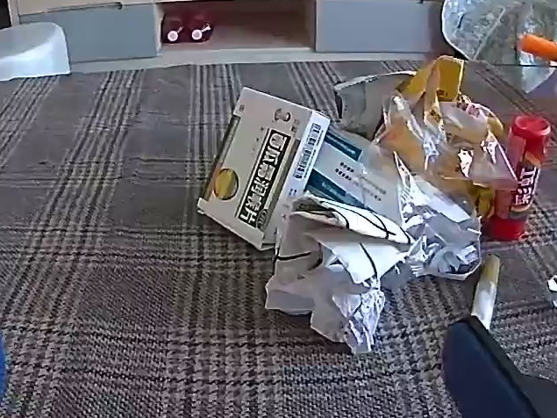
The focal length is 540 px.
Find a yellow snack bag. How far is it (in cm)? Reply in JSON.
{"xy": [446, 126], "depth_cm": 35.7}
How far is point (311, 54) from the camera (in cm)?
171.9
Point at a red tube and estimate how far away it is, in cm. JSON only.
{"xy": [527, 176], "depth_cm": 33.5}
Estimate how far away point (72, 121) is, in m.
0.572
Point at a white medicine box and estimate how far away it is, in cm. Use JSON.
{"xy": [262, 169], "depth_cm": 37.1}
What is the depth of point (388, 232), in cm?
27.3
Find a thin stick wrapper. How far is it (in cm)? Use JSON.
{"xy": [486, 288], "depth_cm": 31.1}
